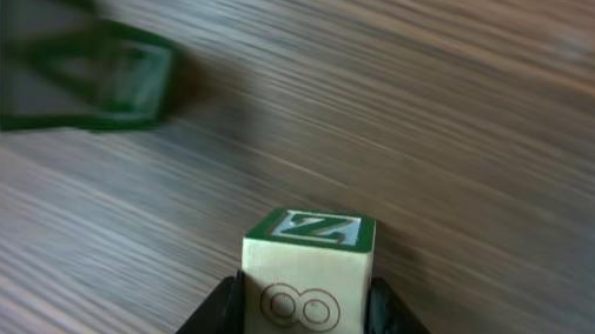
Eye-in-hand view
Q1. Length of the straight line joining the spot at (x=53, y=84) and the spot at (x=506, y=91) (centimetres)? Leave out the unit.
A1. 10.5

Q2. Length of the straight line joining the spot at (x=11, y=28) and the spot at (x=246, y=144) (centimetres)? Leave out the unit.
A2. 6.5

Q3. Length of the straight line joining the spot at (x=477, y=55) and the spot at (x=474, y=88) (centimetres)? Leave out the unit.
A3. 0.9

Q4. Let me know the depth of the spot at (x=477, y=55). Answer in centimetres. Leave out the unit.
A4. 9.9

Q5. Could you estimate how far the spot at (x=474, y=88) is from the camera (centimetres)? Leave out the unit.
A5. 10.1

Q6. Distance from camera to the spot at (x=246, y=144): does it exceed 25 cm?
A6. No.

